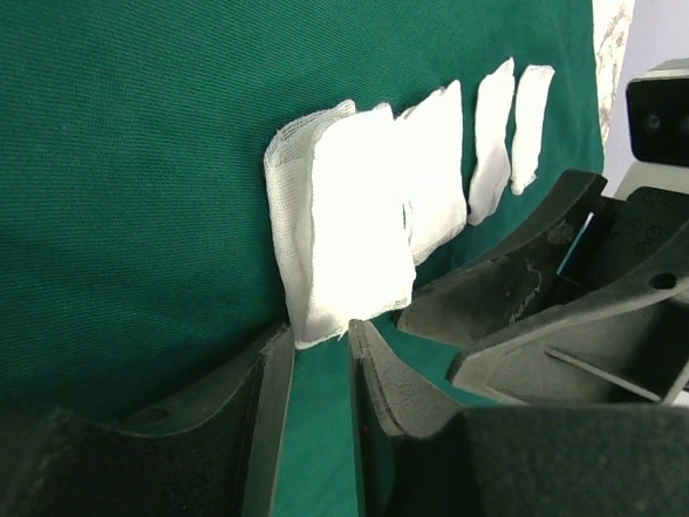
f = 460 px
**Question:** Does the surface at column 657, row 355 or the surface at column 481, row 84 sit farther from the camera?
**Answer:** The surface at column 481, row 84 sits farther back.

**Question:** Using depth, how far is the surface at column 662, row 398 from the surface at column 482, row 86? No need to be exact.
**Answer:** Approximately 149 mm.

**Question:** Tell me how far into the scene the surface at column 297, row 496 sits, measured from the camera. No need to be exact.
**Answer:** It's 178 mm away.

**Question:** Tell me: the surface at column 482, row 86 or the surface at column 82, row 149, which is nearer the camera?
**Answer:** The nearer one is the surface at column 82, row 149.

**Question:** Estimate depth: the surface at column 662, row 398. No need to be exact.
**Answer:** Looks like 168 mm.

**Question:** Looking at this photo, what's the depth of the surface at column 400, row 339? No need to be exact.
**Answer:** The surface at column 400, row 339 sits about 215 mm away.

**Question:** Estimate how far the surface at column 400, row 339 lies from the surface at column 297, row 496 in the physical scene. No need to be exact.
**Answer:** Just about 81 mm.

